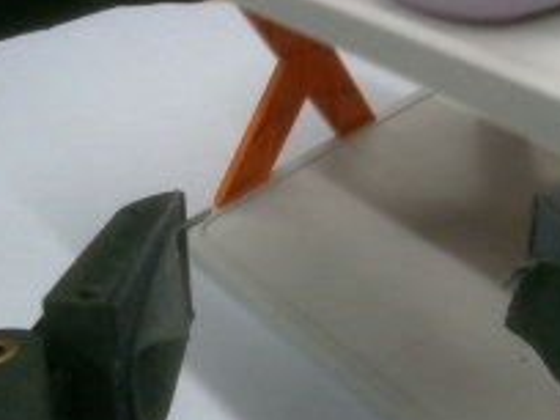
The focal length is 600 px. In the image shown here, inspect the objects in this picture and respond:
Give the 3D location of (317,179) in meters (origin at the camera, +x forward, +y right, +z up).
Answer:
(0.376, 0.024, 0.019)

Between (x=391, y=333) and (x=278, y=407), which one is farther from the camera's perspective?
(x=391, y=333)

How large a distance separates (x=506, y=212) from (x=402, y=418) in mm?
158

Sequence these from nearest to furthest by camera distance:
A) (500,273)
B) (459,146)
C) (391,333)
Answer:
(391,333), (500,273), (459,146)

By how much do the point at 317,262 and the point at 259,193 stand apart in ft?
0.22

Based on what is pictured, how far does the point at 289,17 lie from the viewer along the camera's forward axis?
19.3 centimetres

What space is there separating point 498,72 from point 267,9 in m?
0.09

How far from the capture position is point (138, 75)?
489mm

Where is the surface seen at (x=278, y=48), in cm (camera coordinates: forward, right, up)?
(32.7, 0.0, 8.9)

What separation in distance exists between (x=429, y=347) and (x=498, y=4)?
17.0cm

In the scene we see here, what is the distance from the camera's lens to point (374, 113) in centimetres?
45.3

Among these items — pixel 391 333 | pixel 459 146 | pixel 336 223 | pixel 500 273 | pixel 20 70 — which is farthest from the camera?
pixel 20 70

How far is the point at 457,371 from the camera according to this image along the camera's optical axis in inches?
10.65

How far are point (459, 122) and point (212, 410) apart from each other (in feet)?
0.91

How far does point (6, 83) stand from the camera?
47.7 centimetres

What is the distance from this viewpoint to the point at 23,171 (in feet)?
1.29

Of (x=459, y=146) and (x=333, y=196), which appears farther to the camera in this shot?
(x=459, y=146)

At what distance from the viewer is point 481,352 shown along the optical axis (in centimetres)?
27.8

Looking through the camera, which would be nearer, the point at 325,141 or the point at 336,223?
the point at 336,223

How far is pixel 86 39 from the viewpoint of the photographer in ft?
1.77

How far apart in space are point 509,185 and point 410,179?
64 millimetres

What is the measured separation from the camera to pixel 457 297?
0.30 m

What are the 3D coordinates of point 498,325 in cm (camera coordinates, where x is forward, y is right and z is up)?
(29.1, 10.7, -5.7)
